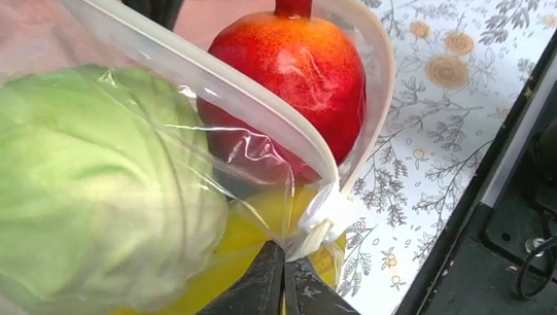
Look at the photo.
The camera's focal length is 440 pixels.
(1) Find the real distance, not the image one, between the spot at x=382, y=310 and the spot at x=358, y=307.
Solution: 1.6 centimeters
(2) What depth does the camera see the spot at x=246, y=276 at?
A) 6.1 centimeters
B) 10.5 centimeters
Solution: B
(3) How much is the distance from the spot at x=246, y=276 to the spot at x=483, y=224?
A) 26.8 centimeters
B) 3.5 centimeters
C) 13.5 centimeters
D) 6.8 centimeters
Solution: A
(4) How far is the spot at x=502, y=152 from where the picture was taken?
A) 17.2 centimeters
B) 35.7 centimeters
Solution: B
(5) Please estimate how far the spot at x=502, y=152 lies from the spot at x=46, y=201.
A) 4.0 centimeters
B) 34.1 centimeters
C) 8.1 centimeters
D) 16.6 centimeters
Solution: B
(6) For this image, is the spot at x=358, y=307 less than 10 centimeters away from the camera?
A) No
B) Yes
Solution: A
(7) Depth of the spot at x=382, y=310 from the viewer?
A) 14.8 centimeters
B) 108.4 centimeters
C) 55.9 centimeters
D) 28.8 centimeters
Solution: D
